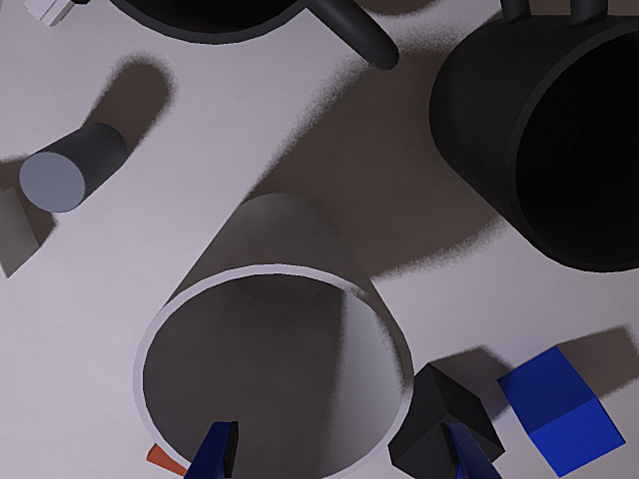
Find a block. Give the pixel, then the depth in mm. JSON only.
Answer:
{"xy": [425, 418], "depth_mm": 271}

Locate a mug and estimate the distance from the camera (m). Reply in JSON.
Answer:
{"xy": [560, 135], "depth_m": 0.247}

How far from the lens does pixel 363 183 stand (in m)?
0.26

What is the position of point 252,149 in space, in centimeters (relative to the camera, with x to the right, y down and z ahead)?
(-3.1, -4.2, 24.6)

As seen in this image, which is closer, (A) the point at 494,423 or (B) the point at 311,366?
(B) the point at 311,366

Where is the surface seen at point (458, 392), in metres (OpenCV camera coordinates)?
(0.076, 0.084, 0.293)

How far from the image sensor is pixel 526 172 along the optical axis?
253mm

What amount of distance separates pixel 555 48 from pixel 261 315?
0.567 feet

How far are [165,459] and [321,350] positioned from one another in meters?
0.14

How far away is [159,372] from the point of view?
180 mm

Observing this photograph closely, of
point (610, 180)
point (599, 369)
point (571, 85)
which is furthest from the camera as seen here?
point (599, 369)

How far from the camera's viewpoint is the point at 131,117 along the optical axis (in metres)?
0.24

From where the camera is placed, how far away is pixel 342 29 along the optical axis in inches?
6.51

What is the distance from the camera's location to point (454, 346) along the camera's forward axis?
0.967ft

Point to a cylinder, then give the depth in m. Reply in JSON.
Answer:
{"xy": [72, 167], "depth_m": 0.191}

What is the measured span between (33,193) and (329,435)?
0.460 ft

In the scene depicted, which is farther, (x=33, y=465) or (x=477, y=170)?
(x=33, y=465)

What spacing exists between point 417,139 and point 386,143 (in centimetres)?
1.5

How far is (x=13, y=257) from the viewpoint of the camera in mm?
237

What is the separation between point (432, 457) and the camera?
27.1 cm

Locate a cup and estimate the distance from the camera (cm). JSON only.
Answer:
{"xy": [276, 349], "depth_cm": 24.5}
